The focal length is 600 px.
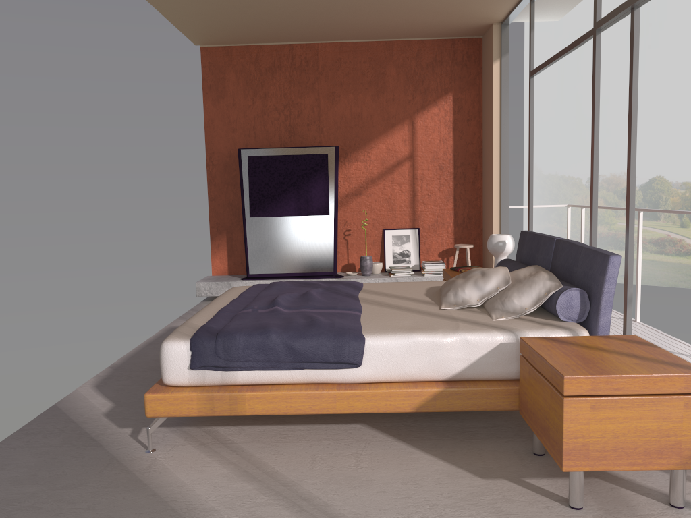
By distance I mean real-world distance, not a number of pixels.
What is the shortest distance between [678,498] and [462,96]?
5.87 m

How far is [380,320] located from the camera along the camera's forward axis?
3.35 metres

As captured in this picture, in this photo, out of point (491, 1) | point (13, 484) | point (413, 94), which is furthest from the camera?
point (413, 94)

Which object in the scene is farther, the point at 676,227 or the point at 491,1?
the point at 676,227

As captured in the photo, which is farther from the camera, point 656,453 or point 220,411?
point 220,411

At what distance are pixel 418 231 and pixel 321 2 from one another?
3.01m

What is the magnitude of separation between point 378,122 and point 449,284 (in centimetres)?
403

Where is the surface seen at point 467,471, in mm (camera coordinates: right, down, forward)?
(562, 977, 2747)

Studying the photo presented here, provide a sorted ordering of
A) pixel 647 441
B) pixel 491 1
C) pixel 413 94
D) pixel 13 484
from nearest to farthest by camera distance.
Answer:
pixel 647 441 → pixel 13 484 → pixel 491 1 → pixel 413 94

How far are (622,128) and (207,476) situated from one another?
22545mm

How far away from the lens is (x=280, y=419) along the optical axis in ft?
11.3

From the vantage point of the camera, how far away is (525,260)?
446 cm

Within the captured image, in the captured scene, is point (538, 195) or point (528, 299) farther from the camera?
point (538, 195)

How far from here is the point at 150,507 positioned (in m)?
2.50

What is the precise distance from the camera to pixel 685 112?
20398 millimetres

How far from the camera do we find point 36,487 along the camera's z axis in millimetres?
2702

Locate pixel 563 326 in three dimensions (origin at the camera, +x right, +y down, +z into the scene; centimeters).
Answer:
(113, 35, 310)

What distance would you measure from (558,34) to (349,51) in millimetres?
18493

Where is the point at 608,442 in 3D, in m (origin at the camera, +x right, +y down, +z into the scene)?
(1.02, 0.71, 2.32)

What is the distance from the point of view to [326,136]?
24.7 feet

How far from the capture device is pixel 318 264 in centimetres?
722

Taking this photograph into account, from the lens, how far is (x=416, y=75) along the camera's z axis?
24.4ft

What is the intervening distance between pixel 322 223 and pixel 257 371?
4.26 m
